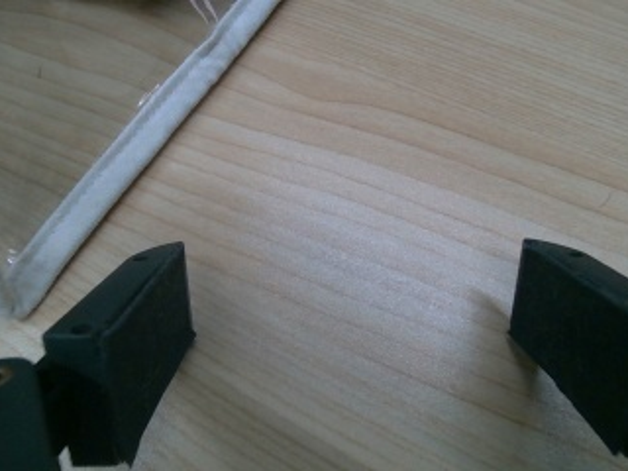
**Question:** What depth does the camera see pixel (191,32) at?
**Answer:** ~16.2 cm

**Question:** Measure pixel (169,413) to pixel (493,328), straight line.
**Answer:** ~8.2 cm

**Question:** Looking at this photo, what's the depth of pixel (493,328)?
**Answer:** ~10.9 cm

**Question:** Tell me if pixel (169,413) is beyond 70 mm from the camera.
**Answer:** yes

